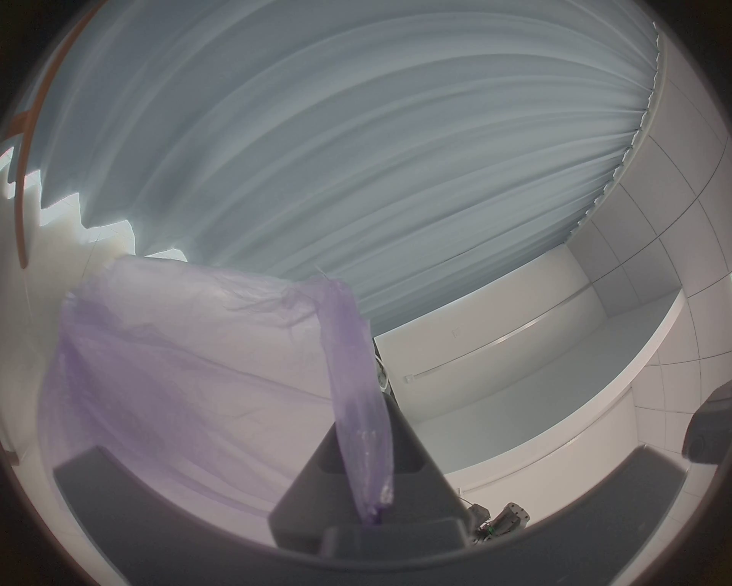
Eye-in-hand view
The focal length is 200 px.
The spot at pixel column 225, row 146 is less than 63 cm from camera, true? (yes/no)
Yes.
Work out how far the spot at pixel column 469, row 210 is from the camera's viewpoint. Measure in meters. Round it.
It's about 0.74 m away.
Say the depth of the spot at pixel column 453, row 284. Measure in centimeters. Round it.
Its depth is about 142 cm.
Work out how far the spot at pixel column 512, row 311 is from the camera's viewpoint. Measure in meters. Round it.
I'd say 1.70 m.
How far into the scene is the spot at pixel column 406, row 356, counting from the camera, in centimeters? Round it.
The depth is 193 cm.
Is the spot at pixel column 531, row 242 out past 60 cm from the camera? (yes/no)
Yes.
